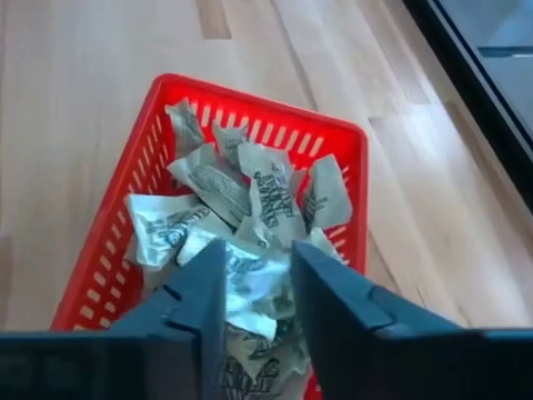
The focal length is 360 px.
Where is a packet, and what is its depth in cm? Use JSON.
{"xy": [198, 170], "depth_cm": 18.3}
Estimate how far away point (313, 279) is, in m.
0.086
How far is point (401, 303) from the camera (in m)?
0.068
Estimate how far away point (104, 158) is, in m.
0.219
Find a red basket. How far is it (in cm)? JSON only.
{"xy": [102, 293], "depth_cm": 14.8}
